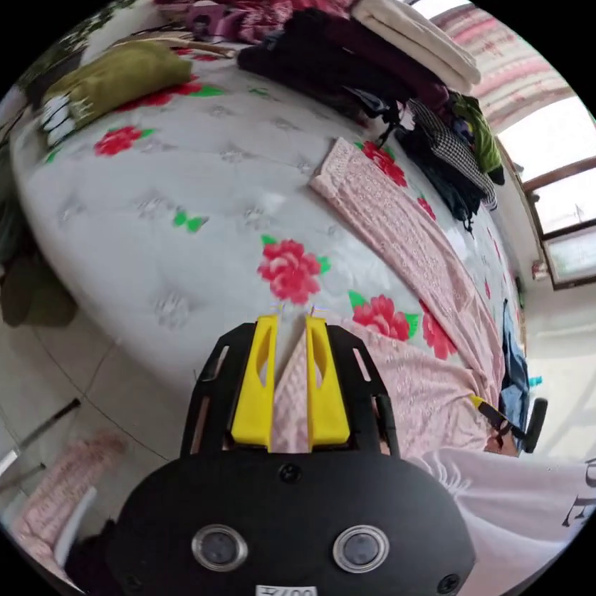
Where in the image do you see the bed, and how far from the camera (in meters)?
[164,205], 0.187 meters

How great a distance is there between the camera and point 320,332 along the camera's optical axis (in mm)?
106

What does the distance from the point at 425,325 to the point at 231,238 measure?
35.4 cm

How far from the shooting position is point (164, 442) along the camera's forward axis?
13.7 centimetres

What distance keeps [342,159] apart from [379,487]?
0.443 metres

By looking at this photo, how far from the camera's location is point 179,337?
16.8cm

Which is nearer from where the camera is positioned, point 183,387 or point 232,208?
point 183,387

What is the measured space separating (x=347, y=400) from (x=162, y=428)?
0.616ft

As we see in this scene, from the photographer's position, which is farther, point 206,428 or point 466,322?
point 466,322

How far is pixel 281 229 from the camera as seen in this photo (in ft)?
0.805

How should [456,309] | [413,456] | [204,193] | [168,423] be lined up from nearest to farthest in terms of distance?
1. [168,423]
2. [204,193]
3. [413,456]
4. [456,309]

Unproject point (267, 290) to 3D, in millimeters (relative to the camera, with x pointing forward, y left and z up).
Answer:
(219, 34, 8)

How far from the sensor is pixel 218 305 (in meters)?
0.191

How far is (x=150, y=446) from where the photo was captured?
0.129 meters

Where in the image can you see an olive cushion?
[114,77]

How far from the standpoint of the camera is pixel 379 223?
0.333 meters

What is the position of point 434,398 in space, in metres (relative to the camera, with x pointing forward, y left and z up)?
(0.312, -0.276, -0.193)

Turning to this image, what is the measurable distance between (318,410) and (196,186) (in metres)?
0.266

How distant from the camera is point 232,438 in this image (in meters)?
0.056
